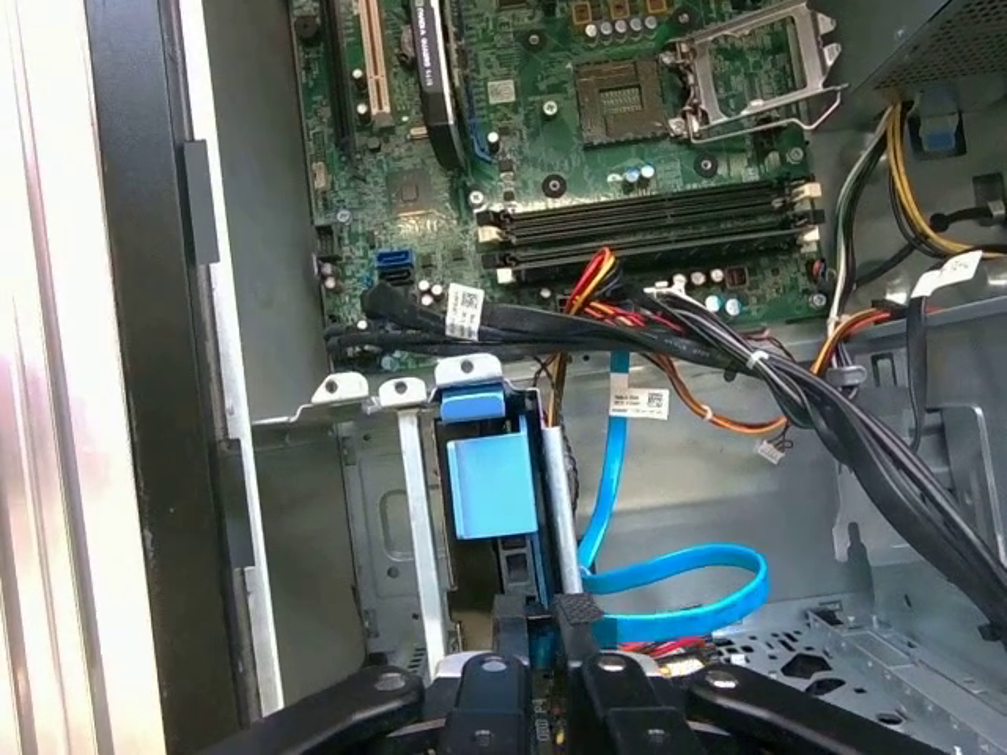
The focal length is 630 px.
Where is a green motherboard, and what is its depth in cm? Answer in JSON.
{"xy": [568, 98], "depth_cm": 31.0}
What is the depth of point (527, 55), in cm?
31.1
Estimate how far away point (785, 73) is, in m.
0.298
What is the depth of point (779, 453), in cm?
31.1
